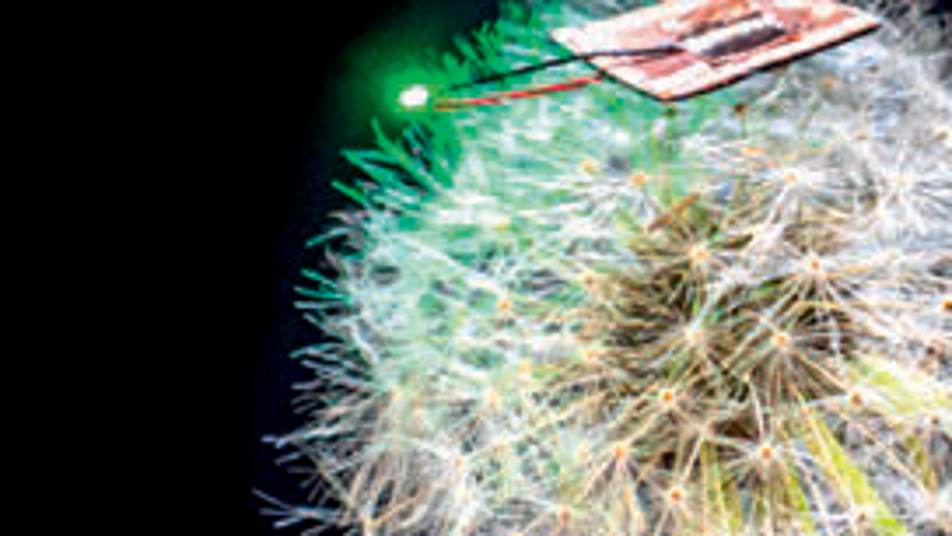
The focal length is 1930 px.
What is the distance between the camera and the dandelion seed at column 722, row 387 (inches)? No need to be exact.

It's 4in away.

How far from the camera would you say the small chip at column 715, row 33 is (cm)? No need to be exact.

10cm.

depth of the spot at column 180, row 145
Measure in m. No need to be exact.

0.11m, roughly.

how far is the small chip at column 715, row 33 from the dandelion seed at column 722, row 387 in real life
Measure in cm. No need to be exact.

roughly 2cm

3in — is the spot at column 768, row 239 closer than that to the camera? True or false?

false

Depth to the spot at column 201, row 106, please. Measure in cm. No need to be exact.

11cm or so.

